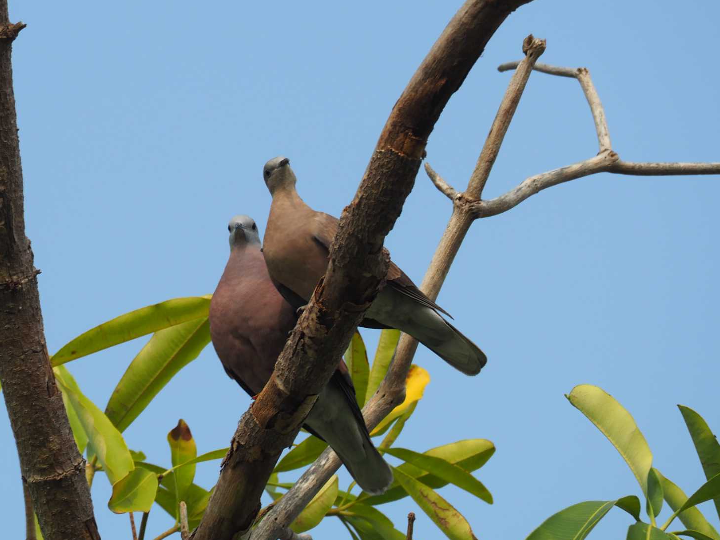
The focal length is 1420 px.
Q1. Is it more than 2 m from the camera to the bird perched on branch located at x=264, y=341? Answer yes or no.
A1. no

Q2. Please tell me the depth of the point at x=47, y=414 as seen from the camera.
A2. 0.798 m

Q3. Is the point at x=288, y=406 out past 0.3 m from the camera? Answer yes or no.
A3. yes

